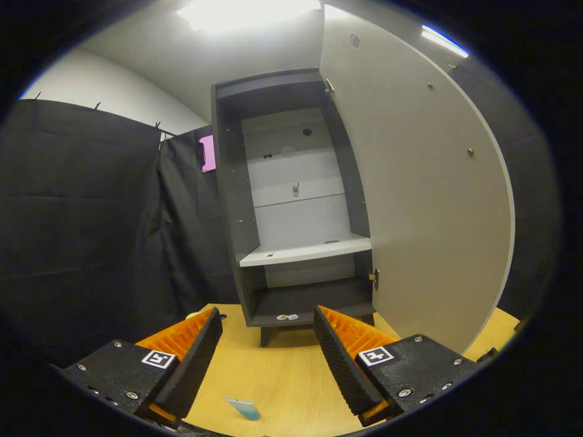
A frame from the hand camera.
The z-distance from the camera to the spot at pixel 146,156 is 106.5 cm.
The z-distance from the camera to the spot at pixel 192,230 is 99.0 cm.
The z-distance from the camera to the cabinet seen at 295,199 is 71.8 cm.
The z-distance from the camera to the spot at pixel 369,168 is 38.6 cm.
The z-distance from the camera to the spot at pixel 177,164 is 112.3 cm.
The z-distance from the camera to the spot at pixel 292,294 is 59.7 cm.
